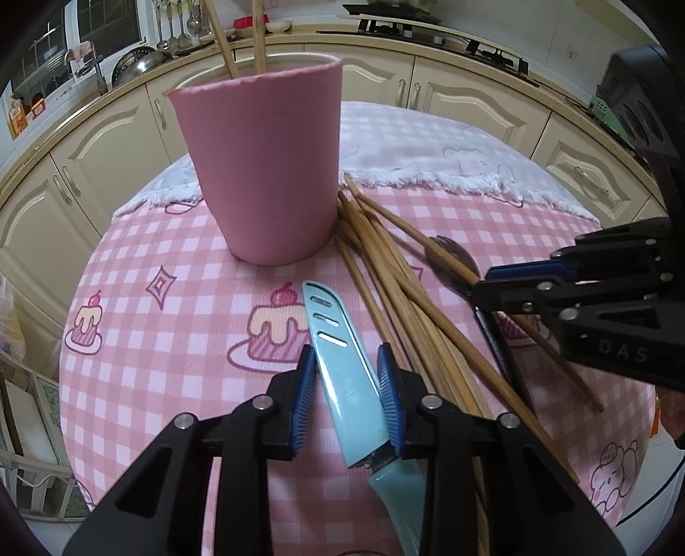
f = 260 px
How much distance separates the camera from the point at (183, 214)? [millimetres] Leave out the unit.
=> 179
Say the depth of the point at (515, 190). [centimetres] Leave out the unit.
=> 20.7
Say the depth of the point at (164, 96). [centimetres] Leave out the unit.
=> 62.0
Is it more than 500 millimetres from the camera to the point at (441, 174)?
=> Nope.
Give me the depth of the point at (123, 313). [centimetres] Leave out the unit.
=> 13.0
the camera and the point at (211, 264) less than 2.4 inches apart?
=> Nope.
